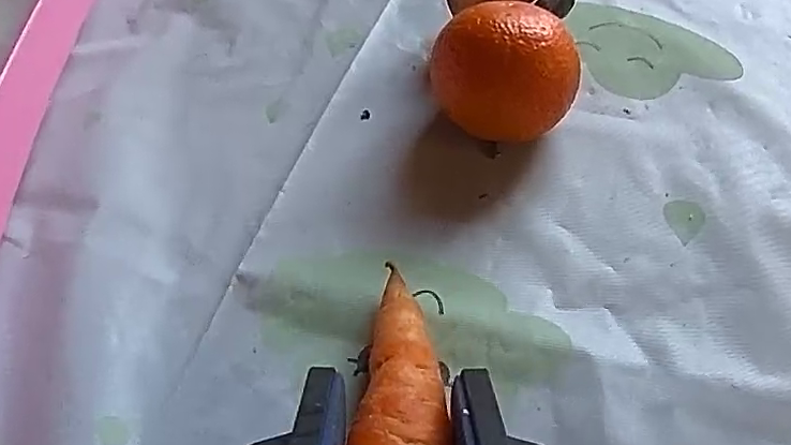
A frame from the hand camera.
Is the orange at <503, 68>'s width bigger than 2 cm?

Yep.

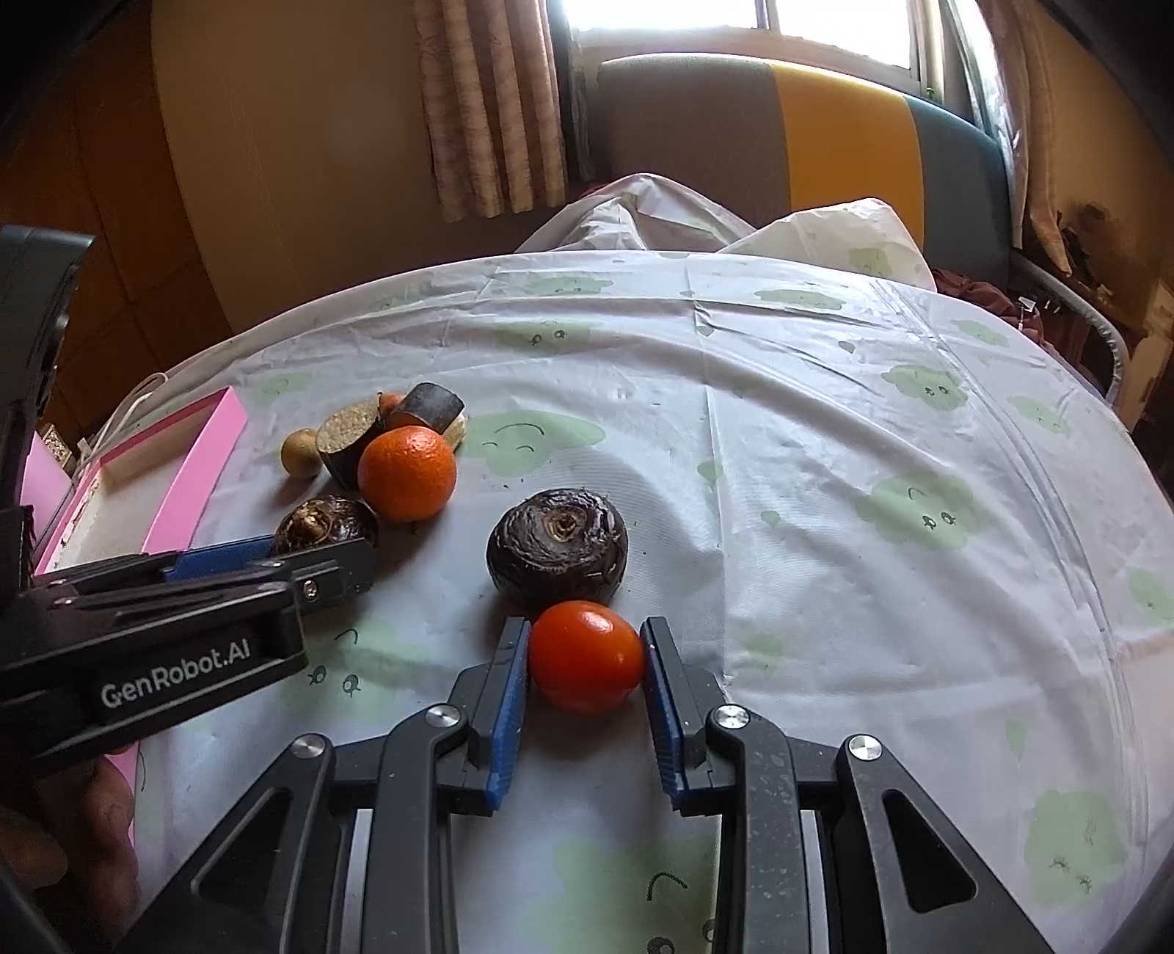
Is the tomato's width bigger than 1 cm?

Yep.

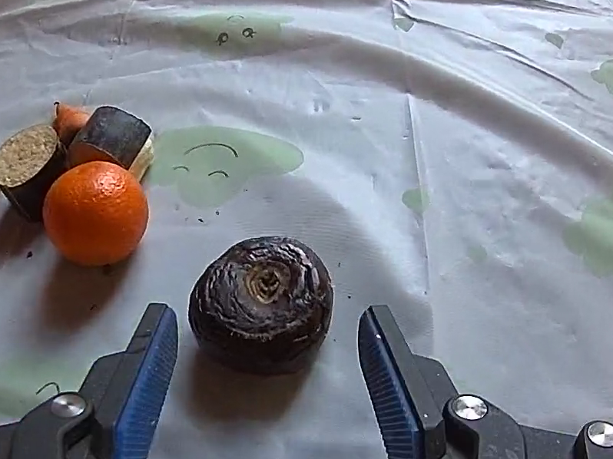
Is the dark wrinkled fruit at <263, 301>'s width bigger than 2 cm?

Yep.

